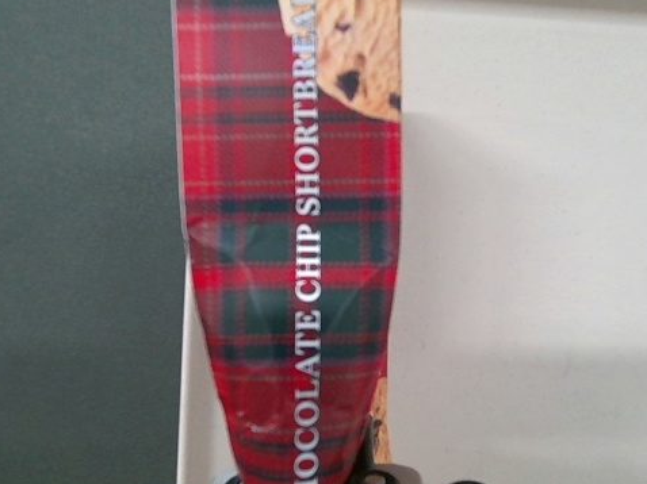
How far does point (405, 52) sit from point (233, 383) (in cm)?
16.6

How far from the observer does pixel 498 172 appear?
0.668 feet

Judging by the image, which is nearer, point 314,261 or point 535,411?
point 314,261

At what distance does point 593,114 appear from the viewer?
7.98 inches

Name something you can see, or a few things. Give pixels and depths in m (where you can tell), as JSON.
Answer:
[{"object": "tray", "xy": [585, 285]}, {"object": "box", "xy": [291, 248], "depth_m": 0.075}]

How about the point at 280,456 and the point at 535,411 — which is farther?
the point at 535,411

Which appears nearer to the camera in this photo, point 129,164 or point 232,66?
point 232,66

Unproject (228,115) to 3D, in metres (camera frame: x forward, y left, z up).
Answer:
(0.076, 0.013, 0.018)

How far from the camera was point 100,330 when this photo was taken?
0.678 ft

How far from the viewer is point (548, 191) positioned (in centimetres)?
20.2

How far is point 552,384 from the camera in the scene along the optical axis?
20.0 cm

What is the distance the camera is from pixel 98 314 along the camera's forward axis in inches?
8.14

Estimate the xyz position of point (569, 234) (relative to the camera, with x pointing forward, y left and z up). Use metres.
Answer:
(0.202, -0.097, 0.003)

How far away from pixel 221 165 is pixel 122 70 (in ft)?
0.512

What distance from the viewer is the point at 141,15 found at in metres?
0.209

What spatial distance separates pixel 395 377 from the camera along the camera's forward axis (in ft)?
0.664

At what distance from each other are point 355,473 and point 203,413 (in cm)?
10.1
